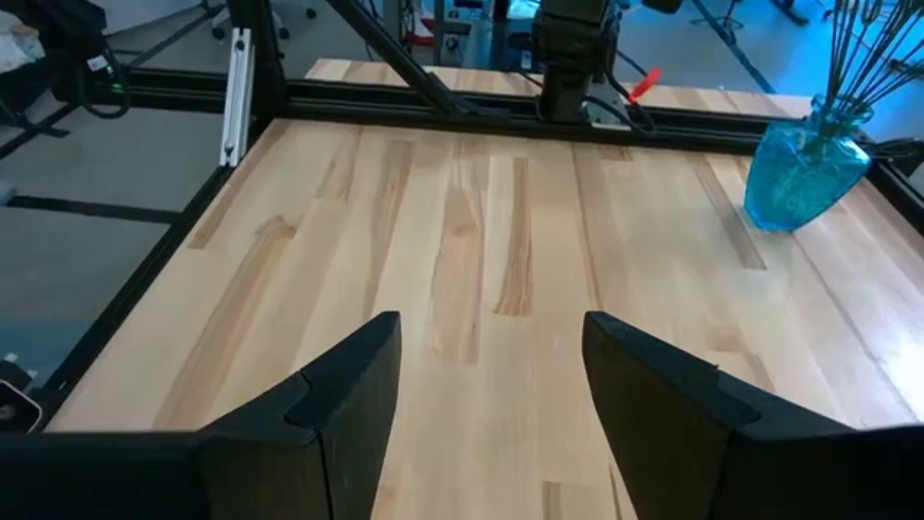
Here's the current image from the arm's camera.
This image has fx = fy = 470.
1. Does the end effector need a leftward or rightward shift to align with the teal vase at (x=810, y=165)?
The answer is right.
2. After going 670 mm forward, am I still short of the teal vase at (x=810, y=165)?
no
